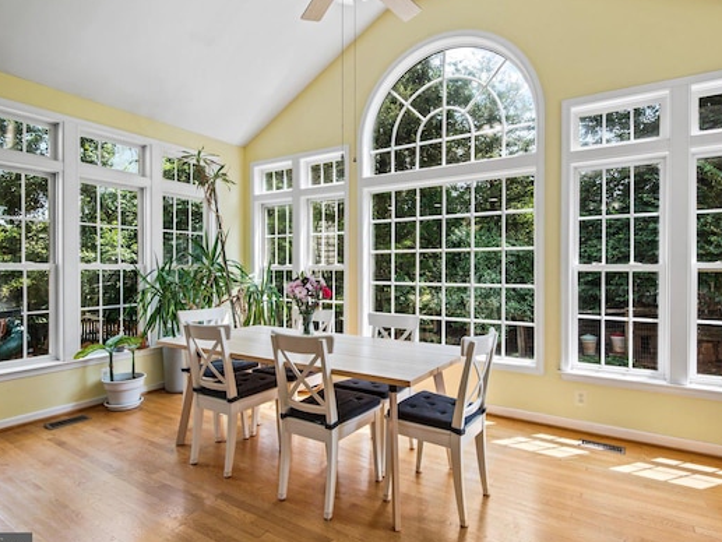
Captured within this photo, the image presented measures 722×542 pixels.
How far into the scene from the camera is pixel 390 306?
14.9 feet

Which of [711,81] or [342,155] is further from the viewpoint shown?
[342,155]

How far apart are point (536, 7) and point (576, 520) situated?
12.6 ft

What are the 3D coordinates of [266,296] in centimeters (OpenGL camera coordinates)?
(-118, -32, -540)

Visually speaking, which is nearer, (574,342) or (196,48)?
(574,342)

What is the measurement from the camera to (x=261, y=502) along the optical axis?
2.51 m

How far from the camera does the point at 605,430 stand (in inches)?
130

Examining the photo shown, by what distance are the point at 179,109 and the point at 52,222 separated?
172 centimetres

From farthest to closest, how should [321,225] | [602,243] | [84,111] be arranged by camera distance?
[321,225], [84,111], [602,243]

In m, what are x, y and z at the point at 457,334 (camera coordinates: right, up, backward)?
(0.96, -0.62, -4.15)

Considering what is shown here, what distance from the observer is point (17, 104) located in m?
3.73

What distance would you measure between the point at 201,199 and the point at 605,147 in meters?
4.36

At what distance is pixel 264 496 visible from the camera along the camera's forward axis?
257cm

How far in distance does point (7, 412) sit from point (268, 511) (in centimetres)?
278

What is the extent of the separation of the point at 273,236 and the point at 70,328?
93.5 inches

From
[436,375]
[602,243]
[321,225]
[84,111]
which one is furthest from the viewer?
[321,225]

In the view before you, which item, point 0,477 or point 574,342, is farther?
point 574,342

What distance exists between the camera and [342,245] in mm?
4952

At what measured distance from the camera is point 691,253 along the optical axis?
3028 millimetres

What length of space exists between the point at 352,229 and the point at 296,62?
1.97 meters

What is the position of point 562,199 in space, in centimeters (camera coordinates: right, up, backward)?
(167, 60, -344)

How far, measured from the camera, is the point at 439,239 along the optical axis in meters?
4.21

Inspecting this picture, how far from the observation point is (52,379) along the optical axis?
4003mm
